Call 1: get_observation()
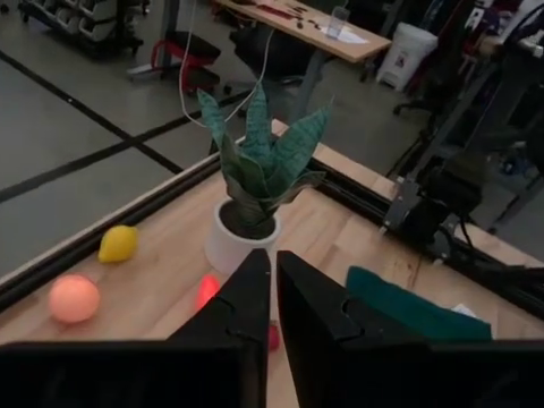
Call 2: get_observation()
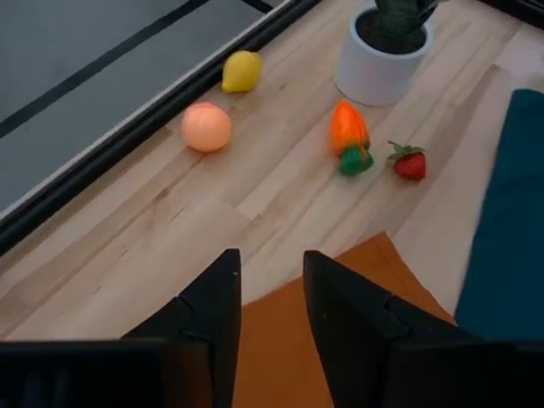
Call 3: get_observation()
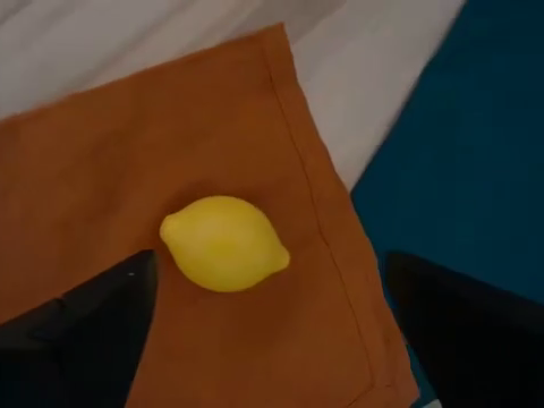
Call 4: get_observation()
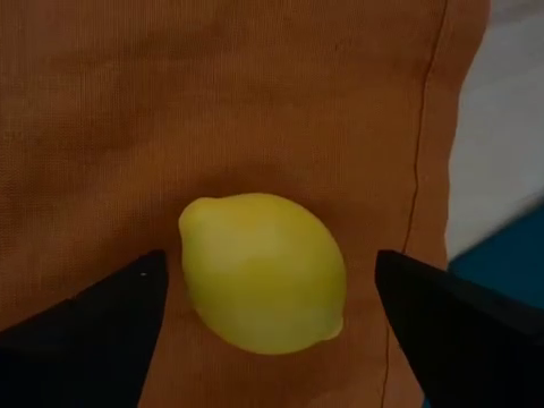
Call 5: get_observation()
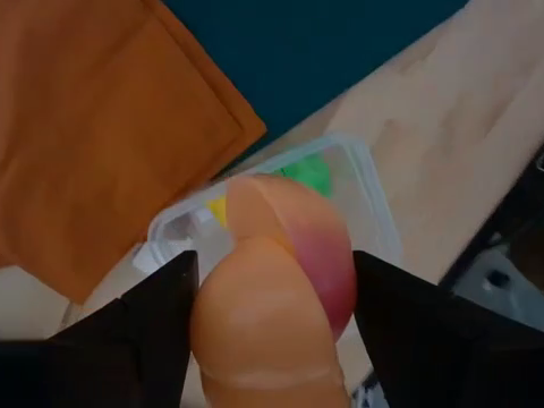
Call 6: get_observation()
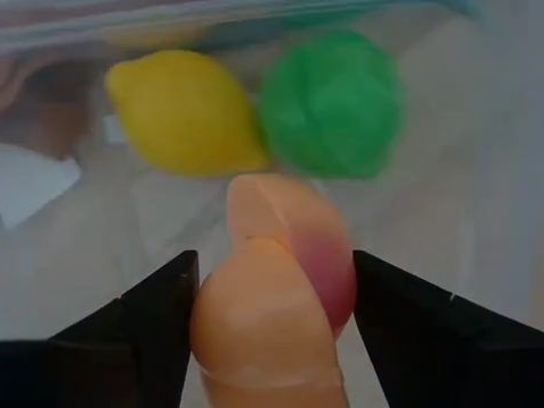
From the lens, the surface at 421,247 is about 19.3 cm away.
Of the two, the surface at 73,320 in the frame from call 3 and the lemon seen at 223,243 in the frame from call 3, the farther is the lemon seen at 223,243 in the frame from call 3.
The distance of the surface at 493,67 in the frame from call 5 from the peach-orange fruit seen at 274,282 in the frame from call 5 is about 34.1 cm.
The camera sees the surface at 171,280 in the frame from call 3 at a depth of 17.5 cm.
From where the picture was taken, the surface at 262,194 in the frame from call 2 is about 39.2 cm away.
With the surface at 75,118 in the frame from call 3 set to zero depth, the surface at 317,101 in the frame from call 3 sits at 4.8 cm.
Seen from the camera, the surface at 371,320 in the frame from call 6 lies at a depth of 9.2 cm.
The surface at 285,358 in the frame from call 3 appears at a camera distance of 19.2 cm.
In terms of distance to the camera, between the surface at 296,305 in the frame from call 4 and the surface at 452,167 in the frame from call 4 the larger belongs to the surface at 452,167 in the frame from call 4.
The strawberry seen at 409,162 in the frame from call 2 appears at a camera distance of 40.4 cm.
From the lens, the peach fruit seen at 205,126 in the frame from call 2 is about 37.9 cm away.
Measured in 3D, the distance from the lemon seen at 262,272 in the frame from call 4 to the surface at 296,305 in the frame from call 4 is 1.3 cm.
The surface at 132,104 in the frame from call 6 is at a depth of 12.1 cm.
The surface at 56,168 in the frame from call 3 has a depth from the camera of 15.8 cm.
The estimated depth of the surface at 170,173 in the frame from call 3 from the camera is 17.7 cm.
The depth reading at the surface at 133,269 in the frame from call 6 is 18.3 cm.
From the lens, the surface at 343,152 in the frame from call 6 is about 12.5 cm away.
